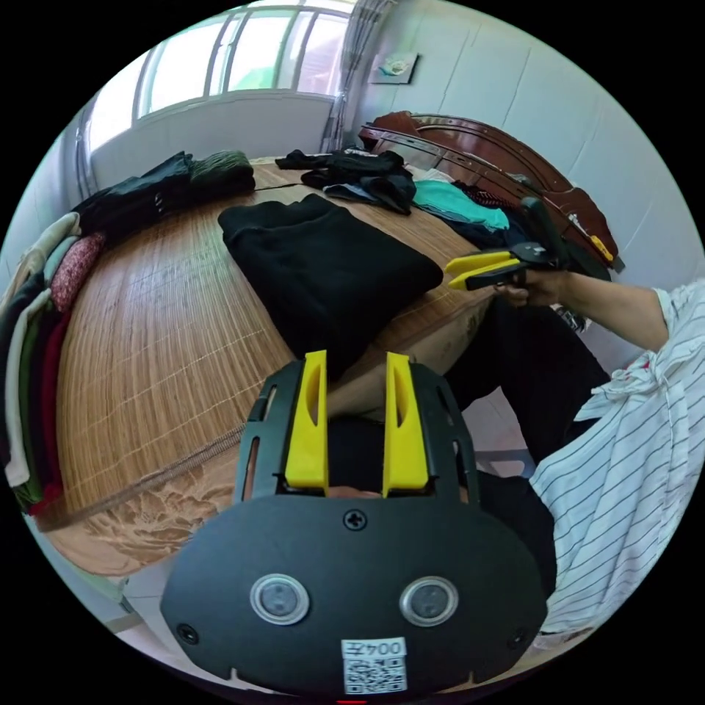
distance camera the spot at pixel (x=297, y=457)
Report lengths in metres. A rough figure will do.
0.07 metres or so.
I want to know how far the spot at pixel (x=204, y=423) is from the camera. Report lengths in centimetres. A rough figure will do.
Looks like 18 centimetres.
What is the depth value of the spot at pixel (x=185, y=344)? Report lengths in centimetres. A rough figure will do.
Around 22 centimetres.
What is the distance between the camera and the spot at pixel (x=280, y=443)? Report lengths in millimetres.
Its depth is about 71 millimetres.
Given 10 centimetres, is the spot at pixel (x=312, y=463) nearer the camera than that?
yep
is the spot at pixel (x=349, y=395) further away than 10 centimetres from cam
yep
